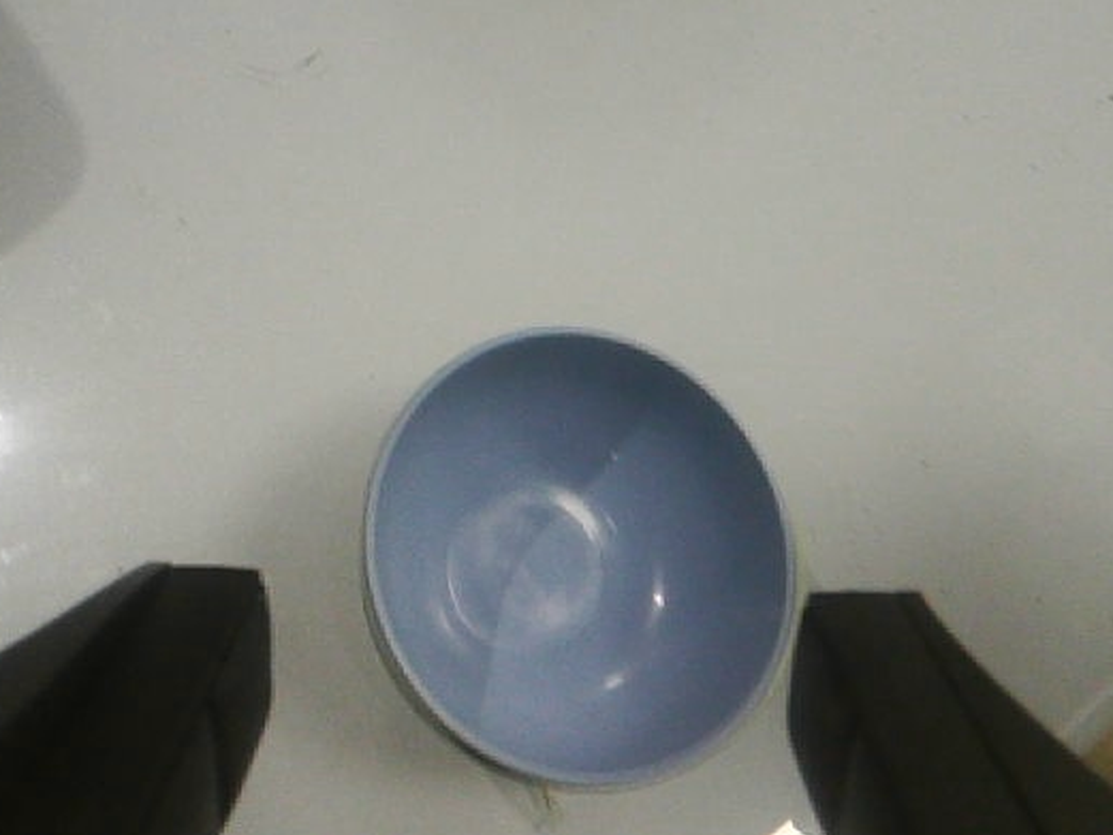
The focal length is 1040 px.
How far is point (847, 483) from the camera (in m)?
0.397
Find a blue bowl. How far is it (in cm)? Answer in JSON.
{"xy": [579, 564], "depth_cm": 37.2}
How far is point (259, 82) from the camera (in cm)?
43.0
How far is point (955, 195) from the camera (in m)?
0.452
